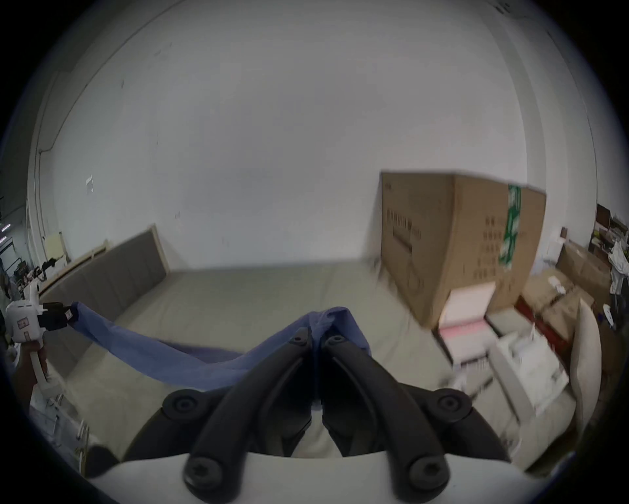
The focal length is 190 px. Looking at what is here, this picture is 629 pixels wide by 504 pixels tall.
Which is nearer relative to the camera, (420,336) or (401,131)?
(420,336)

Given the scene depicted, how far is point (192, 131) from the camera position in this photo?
0.788 meters

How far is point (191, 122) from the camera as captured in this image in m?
0.765

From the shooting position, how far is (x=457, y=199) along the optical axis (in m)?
0.351

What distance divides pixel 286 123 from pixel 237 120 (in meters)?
0.276

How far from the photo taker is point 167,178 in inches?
35.37

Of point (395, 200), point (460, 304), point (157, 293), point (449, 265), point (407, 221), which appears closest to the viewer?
point (449, 265)

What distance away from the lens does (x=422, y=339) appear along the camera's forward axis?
485 mm

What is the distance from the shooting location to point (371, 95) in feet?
2.309

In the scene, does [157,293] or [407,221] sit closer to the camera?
[407,221]

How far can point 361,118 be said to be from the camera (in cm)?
76.4

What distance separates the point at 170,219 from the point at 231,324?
90.5 centimetres

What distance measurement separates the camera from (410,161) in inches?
32.68

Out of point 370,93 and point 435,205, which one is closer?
point 435,205

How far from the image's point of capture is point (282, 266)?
1065mm

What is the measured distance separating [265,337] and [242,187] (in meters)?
0.764

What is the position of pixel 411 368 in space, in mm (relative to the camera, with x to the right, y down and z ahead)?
(265, 315, 399)

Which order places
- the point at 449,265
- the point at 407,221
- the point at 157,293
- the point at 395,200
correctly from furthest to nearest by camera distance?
the point at 157,293 → the point at 395,200 → the point at 407,221 → the point at 449,265

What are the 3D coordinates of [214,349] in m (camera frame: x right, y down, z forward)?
(-0.334, 0.323, 0.507)

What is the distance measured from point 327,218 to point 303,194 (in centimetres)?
18.0

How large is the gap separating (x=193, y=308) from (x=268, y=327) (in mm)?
414

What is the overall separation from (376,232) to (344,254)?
0.223 meters

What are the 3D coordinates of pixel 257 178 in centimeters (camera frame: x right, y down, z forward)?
(-29.9, -39.0, 90.4)
